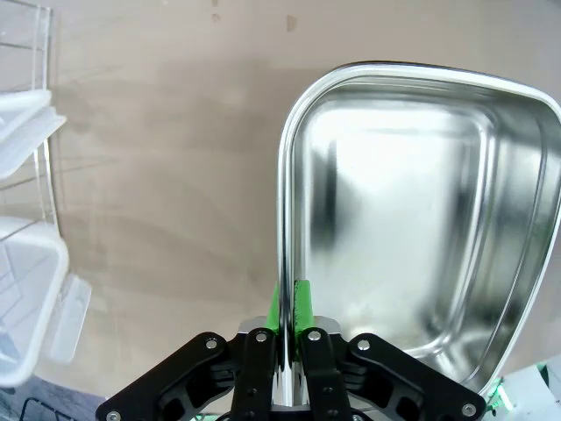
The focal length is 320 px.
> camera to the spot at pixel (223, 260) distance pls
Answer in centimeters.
About 26.1 cm
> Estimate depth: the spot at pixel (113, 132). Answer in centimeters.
About 22.3 cm
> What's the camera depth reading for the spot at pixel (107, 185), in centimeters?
About 23.7 cm
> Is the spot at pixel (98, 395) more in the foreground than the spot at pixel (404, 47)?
No
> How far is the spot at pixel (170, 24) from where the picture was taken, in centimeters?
About 19.8 cm
